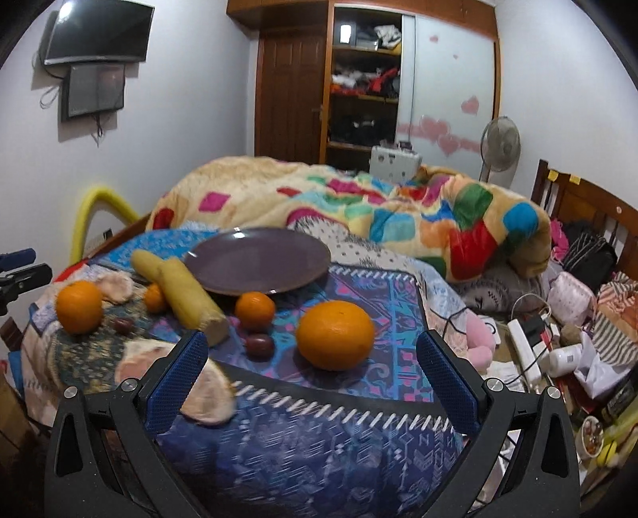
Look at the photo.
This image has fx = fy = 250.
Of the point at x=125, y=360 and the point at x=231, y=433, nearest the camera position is the point at x=231, y=433.
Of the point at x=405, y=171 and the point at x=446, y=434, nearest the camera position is the point at x=446, y=434.
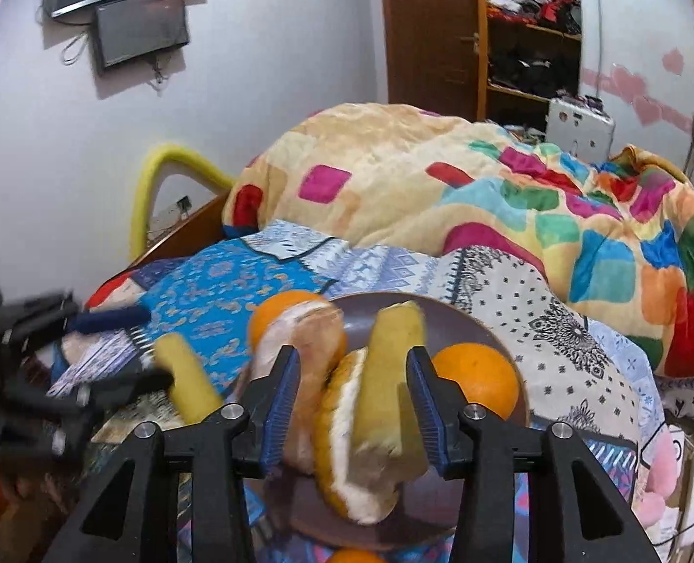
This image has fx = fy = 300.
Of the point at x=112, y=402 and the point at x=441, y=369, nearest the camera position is the point at x=112, y=402.
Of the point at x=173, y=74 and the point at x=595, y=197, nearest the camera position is the point at x=595, y=197.
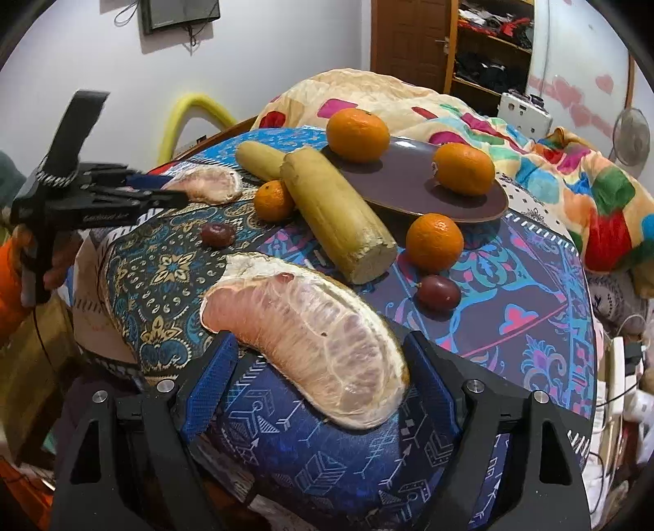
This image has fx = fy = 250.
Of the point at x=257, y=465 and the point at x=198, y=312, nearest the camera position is the point at x=257, y=465.
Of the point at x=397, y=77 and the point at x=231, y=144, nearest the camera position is the point at x=231, y=144.
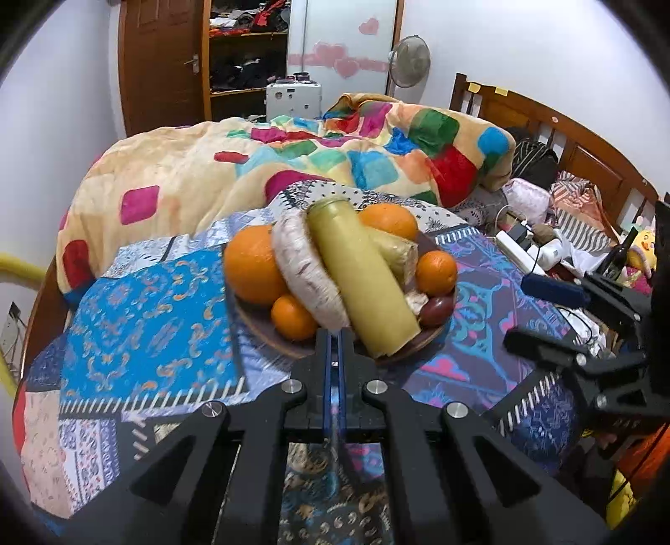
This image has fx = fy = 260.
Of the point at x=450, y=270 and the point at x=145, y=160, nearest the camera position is the point at x=450, y=270.
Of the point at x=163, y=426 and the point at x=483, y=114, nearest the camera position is the point at x=163, y=426.
